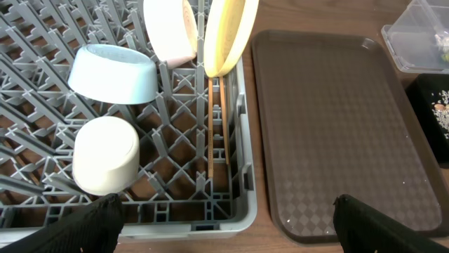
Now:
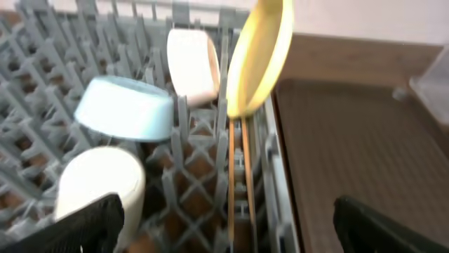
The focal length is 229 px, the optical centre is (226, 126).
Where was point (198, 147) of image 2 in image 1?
[181, 103]
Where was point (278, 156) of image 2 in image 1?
[245, 113]
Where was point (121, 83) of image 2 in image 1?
[105, 54]
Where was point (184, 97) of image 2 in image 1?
[165, 62]
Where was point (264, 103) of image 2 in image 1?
[235, 66]
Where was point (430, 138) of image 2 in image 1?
[386, 86]
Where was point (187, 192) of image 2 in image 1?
[174, 144]
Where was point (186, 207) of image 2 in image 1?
[174, 155]
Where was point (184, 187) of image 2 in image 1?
[172, 140]
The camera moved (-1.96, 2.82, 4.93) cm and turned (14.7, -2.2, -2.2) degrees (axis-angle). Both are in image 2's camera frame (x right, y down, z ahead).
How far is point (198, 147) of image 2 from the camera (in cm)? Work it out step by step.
Match in image 1: (181, 103)
Lens distortion: small
Without the rotation = (181, 103) rotated by (-14.7, 2.2, 2.2) degrees = (190, 161)
Shift in y = 161 - 147 = 14 px
Pixels from centre = 161 - 126 = 35 px
Depth = (focal length × move down - pixels from centre × move ahead) / shift = (229 × 2.82 - 35 × 4.93) / 14 = (645.78 - 172.55) / 14 = 473.23 / 14 = 33.8 cm
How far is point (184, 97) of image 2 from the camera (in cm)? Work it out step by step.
Match in image 1: (165, 62)
Lens distortion: small
Without the rotation = (165, 62) rotated by (-14.7, 2.2, 2.2) degrees = (178, 121)
Shift in y = 121 - 97 = 24 px
Pixels from centre = 121 - 126 = -5 px
Depth = (focal length × move down - pixels from centre × move ahead) / shift = (229 × 2.82 - (-5) × 4.93) / 24 = (645.78 - (-24.65)) / 24 = 670.43 / 24 = 27.9 cm
